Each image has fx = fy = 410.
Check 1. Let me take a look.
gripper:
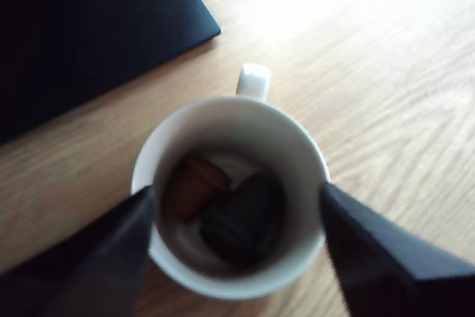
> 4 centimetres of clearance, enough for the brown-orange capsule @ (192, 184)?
yes
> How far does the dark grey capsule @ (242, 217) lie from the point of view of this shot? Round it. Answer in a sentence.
Seen from the camera, the dark grey capsule @ (242, 217) lies at a depth of 21 centimetres.
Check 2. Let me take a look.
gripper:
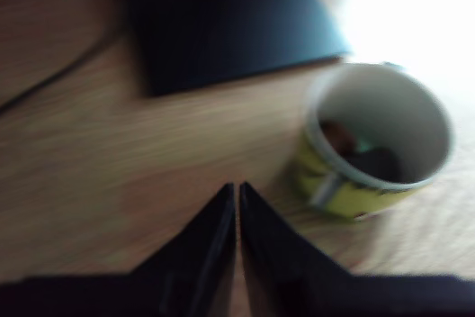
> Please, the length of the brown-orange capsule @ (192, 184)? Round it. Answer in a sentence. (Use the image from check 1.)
From one end to the other, the brown-orange capsule @ (192, 184) is roughly 4 centimetres.
